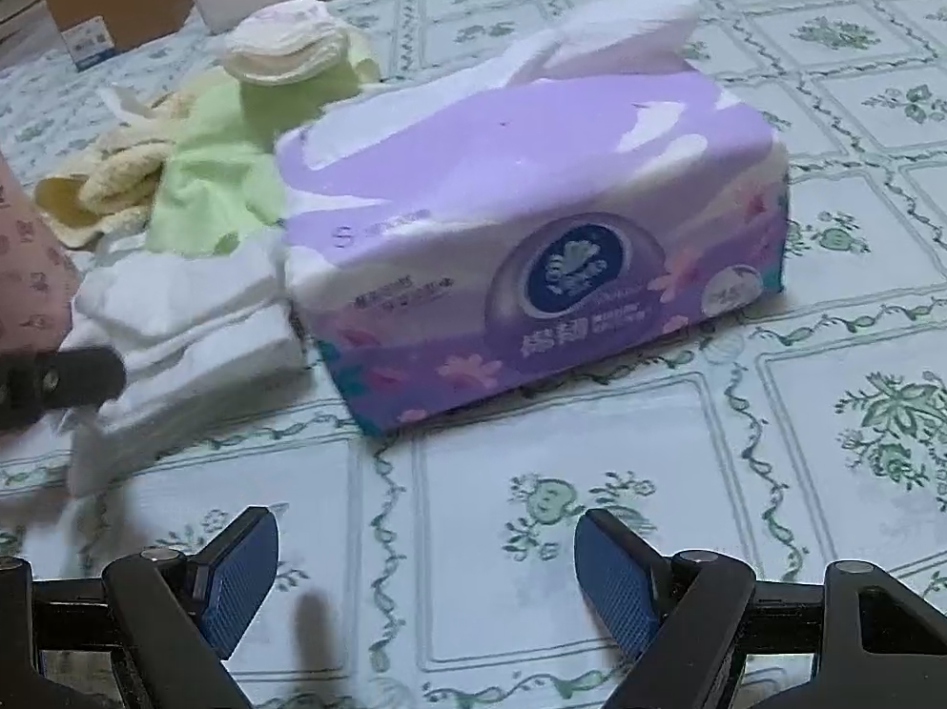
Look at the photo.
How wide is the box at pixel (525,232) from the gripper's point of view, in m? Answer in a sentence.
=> The real width of the box at pixel (525,232) is roughly 0.080 m.
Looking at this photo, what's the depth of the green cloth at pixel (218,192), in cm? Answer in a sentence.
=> Seen from the camera, the green cloth at pixel (218,192) lies at a depth of 29.4 cm.
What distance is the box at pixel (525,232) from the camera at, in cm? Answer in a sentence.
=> The camera is separated from the box at pixel (525,232) by 17.1 cm.
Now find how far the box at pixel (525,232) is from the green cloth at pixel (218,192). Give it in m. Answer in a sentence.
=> The vector from the green cloth at pixel (218,192) to the box at pixel (525,232) has a length of 0.173 m.
